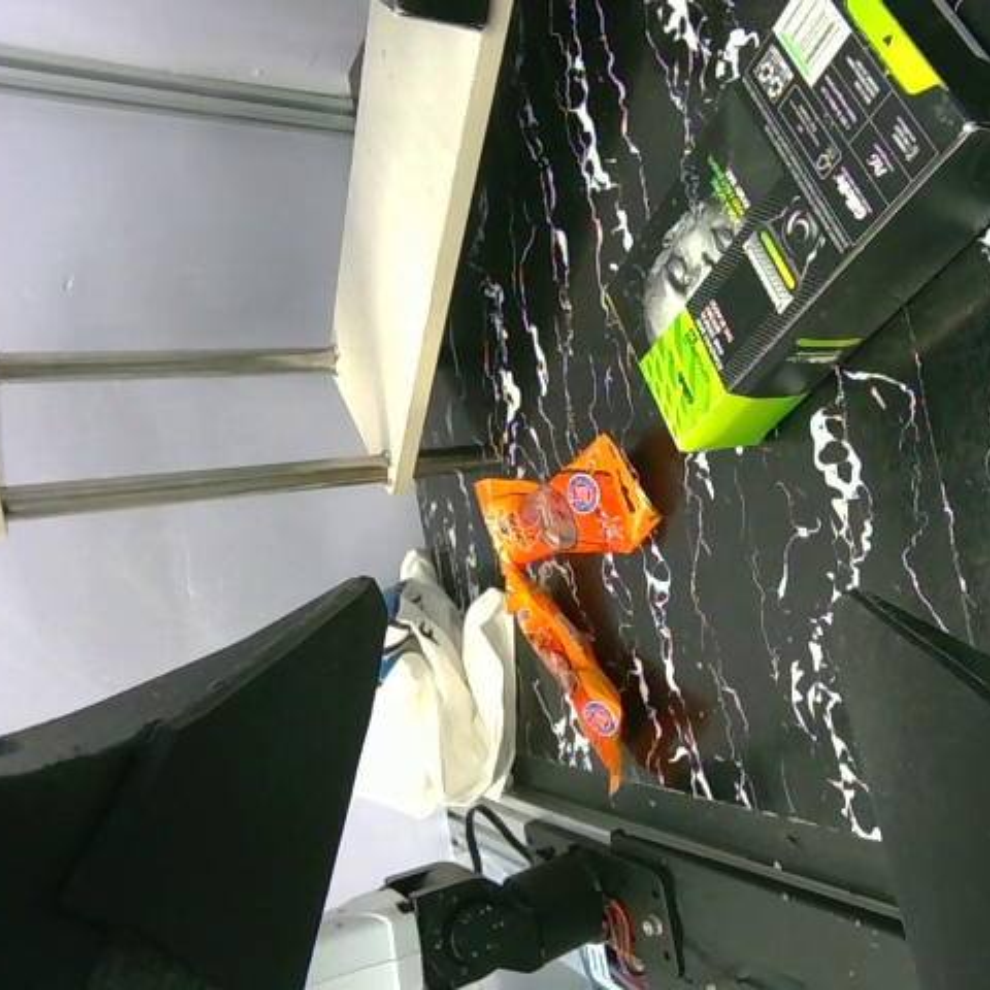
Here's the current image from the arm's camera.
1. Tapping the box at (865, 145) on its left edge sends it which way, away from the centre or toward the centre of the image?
Away from the centre.
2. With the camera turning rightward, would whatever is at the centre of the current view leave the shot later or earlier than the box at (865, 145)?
Earlier.
